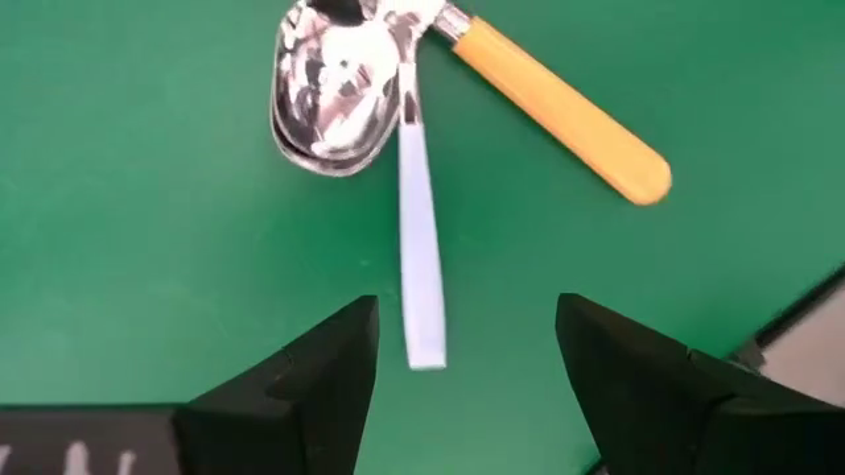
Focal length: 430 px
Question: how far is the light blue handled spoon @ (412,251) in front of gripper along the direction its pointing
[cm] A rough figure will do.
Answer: 4 cm more.

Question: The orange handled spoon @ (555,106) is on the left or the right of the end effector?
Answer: For the orange handled spoon @ (555,106), it's right.

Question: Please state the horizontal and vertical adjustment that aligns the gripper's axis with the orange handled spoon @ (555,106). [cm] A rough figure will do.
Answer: To center the orange handled spoon @ (555,106) on the tool axis, the gripper moves 3 cm right and 5 cm up.

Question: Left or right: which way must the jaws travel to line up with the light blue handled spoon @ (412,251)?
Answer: It's left for the light blue handled spoon @ (412,251).

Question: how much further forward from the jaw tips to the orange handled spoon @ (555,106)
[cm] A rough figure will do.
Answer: The orange handled spoon @ (555,106) is 6 cm ahead.

